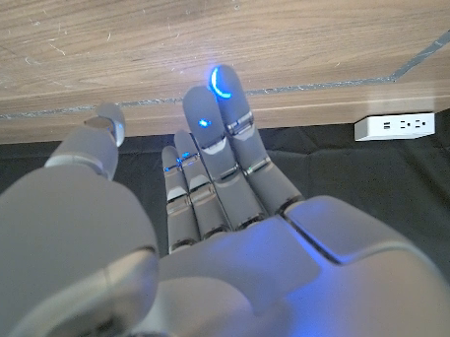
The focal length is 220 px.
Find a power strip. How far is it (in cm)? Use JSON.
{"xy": [411, 126], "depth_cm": 49.8}
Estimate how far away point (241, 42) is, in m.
0.24
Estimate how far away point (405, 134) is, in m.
0.51
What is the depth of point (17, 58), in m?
0.27
